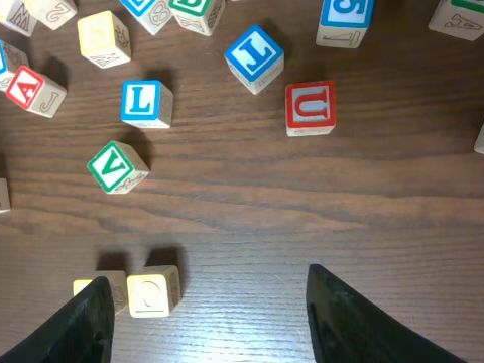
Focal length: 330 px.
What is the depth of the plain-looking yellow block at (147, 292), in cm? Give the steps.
Physical size ≈ 3.8 cm
Opposite edges: (128, 294), (179, 289)
Size in pixels = √((179 − 128)² + (294 − 289)²) = 51 px
Depth = focal length × physical size ÷ size in pixels = 330 × 3.8 ÷ 51 = 24.6 cm
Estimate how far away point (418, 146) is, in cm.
22.3
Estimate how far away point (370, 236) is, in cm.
22.7
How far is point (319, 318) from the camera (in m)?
0.09
